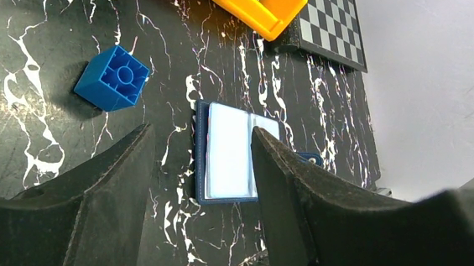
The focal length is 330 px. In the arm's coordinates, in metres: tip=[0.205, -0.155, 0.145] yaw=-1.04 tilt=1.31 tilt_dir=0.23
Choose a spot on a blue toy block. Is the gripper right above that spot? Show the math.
Blue toy block: pixel (113, 77)
Where the gripper would land: (66, 156)
Gap right in the picture ≈ 0.007 m
Gap up in the picture ≈ 0.052 m
Picture right, in the arm's axes = (cos(yaw), sin(yaw)) = (cos(-1.04), sin(-1.04)) = (0.506, -0.862)
Picture up, in the arm's axes = (-sin(yaw), cos(yaw)) = (0.862, 0.506)
Move = gap right × picture right + gap up × picture up = 0.007 × (0.506, -0.862) + 0.052 × (0.862, 0.506) = (0.048, 0.020) m
New position = tip + move = (0.205, -0.155) + (0.048, 0.020) = (0.253, -0.135) m
Distance to move = √(0.048² + 0.020²) = 0.052 m
Lined up (within 0.02 m)? 0.052 ≥ 0.02, so no
